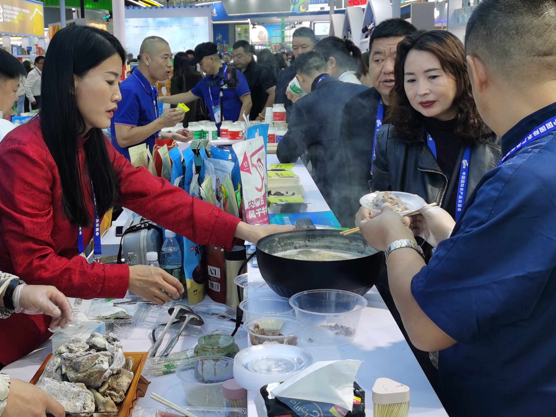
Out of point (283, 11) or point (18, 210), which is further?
point (283, 11)

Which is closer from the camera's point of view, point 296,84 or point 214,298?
point 214,298

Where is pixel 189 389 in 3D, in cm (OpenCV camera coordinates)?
(-21, 43, 150)

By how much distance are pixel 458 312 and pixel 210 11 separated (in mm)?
13417

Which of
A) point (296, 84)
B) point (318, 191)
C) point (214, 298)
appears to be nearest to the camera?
point (214, 298)

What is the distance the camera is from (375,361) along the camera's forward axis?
1521 mm

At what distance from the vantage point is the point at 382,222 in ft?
5.19

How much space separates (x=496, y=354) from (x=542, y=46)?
0.65 meters

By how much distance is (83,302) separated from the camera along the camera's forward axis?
6.60 ft

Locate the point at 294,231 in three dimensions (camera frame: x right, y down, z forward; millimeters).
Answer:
(48, 70, 1969)

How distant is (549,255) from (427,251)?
3.70ft

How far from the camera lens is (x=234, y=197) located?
7.39 feet

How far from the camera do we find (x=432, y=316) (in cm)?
126

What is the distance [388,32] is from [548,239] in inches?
92.6

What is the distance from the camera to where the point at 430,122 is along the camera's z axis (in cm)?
246

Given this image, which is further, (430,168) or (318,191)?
(318,191)

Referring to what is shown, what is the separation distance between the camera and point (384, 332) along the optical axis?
168cm

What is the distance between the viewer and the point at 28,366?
1707 millimetres

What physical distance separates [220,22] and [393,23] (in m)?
22.3

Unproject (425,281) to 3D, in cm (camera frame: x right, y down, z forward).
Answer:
(29, 14, 129)

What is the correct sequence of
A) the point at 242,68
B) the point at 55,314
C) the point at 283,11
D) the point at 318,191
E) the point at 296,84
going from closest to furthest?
the point at 55,314 → the point at 318,191 → the point at 296,84 → the point at 242,68 → the point at 283,11

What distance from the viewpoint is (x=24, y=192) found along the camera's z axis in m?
1.73

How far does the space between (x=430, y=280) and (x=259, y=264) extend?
555 millimetres
